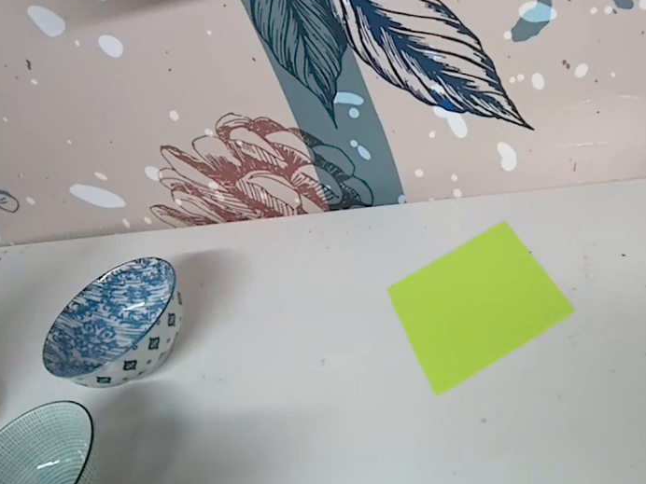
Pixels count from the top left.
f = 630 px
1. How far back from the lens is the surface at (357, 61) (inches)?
~22.3 inches
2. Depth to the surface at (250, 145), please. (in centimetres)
~66.8 centimetres
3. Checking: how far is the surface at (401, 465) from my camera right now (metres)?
~0.430 metres
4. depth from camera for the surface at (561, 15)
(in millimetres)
~476 millimetres
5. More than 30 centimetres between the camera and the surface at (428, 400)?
Yes
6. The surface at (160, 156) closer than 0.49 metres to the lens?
No
